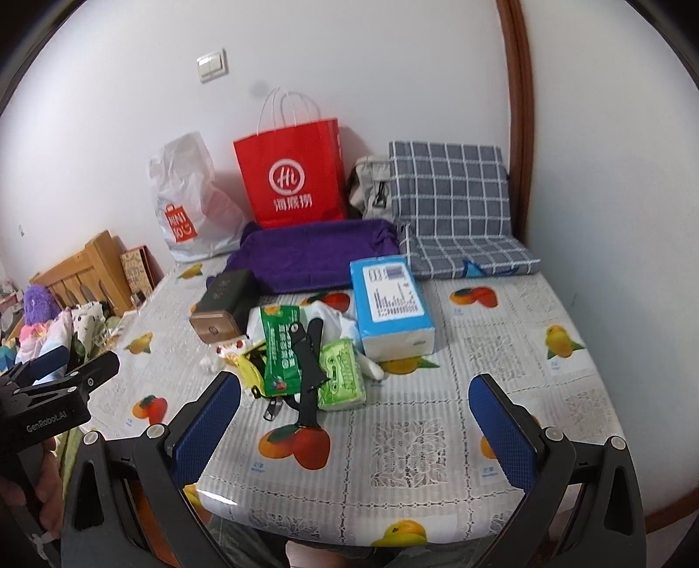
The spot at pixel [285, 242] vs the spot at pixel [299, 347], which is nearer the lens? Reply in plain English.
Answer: Between the spot at pixel [285, 242] and the spot at pixel [299, 347], the lens is nearest to the spot at pixel [299, 347].
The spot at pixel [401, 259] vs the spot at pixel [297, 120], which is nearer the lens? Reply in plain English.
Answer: Between the spot at pixel [401, 259] and the spot at pixel [297, 120], the lens is nearest to the spot at pixel [401, 259].
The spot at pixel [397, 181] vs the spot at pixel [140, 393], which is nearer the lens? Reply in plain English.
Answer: Between the spot at pixel [397, 181] and the spot at pixel [140, 393], the lens is nearest to the spot at pixel [140, 393].
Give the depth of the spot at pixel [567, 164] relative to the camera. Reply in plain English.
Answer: The spot at pixel [567, 164] is at a depth of 41.1 centimeters.
